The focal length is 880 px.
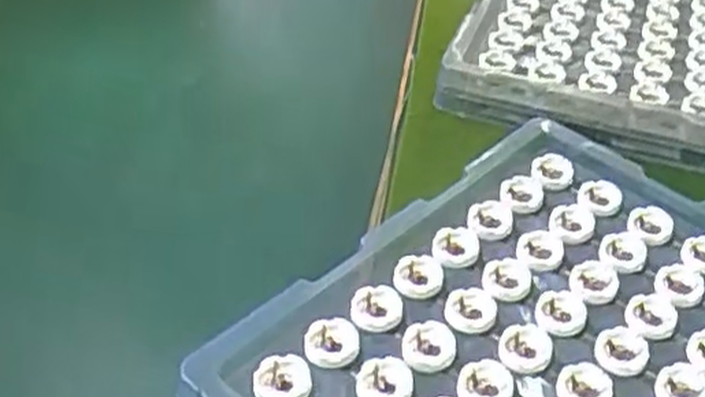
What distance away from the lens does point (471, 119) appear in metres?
0.526

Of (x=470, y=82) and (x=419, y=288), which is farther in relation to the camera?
(x=470, y=82)

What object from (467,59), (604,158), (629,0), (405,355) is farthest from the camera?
(629,0)

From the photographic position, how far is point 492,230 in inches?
17.14

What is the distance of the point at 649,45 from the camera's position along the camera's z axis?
0.546 m

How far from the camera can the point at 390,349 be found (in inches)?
14.89

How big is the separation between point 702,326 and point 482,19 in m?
0.250

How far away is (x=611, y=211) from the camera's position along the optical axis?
44.8cm

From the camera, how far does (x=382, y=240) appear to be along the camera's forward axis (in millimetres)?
419

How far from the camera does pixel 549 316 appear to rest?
39.3 centimetres

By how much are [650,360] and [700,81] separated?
0.724ft

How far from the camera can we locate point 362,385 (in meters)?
0.366

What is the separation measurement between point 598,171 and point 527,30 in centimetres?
14.0

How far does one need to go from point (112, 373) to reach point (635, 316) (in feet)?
3.731

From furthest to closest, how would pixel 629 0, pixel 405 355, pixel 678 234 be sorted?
pixel 629 0, pixel 678 234, pixel 405 355

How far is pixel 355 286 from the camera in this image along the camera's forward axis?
15.85 inches

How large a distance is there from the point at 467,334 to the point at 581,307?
2.22 inches

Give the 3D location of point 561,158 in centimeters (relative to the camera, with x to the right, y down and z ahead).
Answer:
(11.5, -2.2, 47.2)

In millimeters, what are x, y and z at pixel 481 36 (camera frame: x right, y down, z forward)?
(81, -102, 545)

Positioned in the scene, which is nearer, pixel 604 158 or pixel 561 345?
pixel 561 345

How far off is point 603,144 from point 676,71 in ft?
0.285

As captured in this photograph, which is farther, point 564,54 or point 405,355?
point 564,54

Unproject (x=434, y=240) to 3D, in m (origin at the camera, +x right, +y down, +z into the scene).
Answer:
(0.040, 0.020, 0.424)
